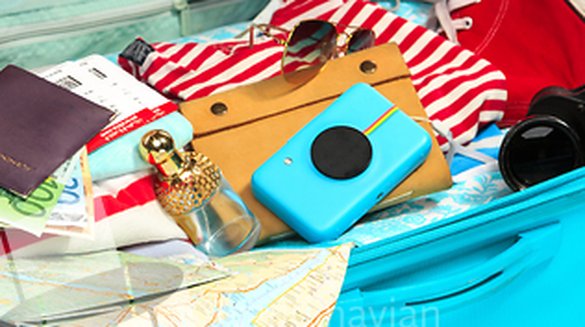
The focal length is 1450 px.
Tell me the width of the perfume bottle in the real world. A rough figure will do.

5 centimetres

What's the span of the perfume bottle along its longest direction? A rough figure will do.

11 centimetres

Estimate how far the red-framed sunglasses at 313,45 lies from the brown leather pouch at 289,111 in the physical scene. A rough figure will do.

6 centimetres

